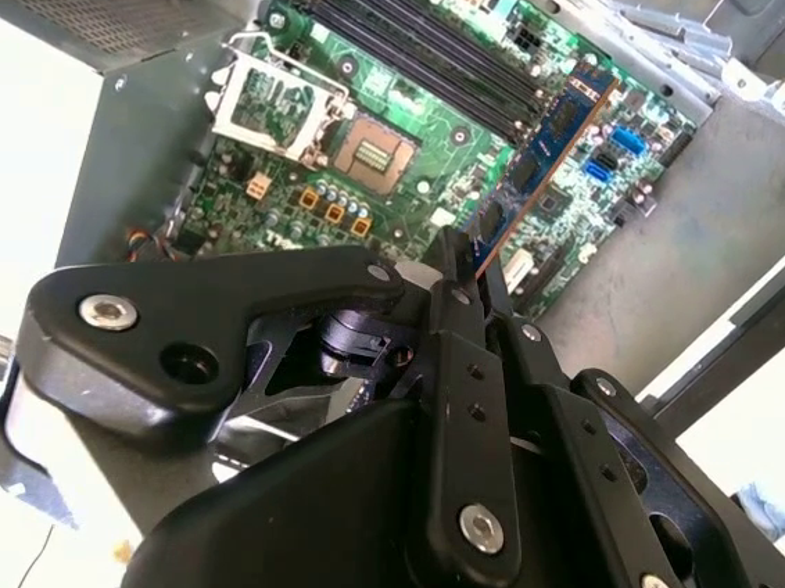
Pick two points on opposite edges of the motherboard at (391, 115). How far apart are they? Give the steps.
Physical span ≈ 26.2 cm
Opposite edges: (219, 86), (667, 163)
Span in pixels = √((667 − 219)² + (163 − 86)²) = 455 px
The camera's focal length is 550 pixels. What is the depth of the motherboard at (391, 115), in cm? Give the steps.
Depth = focal length × physical span ÷ span in pixels = 550 × 26.2 ÷ 455 = 31.7 cm
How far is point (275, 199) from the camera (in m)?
0.349
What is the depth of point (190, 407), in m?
0.065
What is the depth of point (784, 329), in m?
0.210
